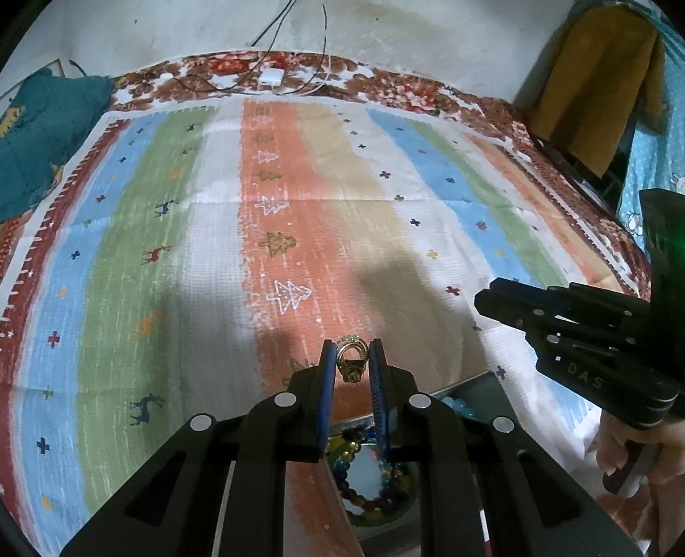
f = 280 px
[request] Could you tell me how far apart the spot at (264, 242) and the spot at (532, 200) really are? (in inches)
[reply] Around 27 inches.
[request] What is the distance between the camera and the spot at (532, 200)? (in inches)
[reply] Around 23 inches.
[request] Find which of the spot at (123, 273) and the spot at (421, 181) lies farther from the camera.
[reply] The spot at (421, 181).
